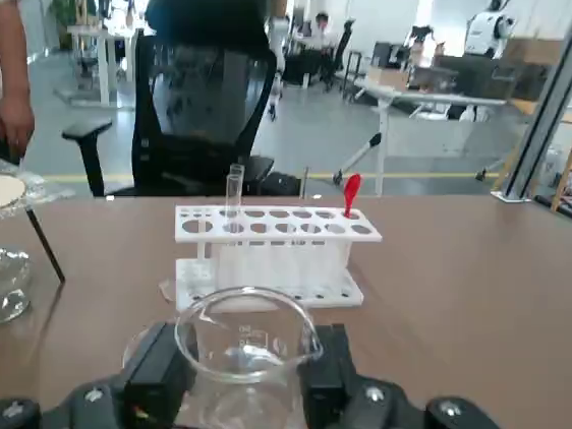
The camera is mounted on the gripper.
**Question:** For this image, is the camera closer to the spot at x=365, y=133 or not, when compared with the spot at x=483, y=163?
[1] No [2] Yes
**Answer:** 1

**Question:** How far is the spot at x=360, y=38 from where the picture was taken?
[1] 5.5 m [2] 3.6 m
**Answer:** 1

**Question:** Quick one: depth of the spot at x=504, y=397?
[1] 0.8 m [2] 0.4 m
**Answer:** 2

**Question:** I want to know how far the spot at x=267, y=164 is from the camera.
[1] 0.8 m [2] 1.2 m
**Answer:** 2

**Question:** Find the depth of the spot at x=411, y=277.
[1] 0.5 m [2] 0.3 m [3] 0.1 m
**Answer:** 1

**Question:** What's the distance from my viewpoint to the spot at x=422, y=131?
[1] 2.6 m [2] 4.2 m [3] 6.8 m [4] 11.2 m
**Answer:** 1

